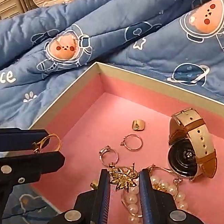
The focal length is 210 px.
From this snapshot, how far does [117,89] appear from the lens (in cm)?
25.3

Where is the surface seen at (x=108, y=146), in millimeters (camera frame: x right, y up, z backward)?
(-4, -35, -217)

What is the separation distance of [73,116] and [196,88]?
152 mm

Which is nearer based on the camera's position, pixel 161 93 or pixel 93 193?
pixel 93 193

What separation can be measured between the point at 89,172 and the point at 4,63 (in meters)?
0.22

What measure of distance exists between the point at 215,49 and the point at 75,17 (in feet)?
0.68

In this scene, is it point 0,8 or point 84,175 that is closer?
point 84,175

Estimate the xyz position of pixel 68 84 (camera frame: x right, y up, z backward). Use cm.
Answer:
(-6.0, 3.7, -28.4)

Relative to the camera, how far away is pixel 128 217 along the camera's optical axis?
0.542 feet

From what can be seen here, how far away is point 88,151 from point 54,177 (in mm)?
46

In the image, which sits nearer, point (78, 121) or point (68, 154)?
point (68, 154)

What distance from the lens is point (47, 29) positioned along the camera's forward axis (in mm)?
289

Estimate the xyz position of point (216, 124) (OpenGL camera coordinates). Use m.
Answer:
(0.102, -0.011, -0.188)

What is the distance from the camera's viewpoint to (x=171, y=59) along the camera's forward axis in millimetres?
260

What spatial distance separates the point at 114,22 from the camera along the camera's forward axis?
258mm

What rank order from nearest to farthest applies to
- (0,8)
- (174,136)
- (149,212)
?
1. (149,212)
2. (174,136)
3. (0,8)

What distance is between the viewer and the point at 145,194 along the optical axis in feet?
0.31

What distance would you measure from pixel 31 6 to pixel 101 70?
1.12 meters

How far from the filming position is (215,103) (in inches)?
6.77

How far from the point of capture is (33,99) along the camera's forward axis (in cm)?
28.0

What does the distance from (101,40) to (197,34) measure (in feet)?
0.41

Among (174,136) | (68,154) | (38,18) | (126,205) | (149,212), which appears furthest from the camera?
(38,18)

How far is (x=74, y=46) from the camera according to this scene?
28.4cm
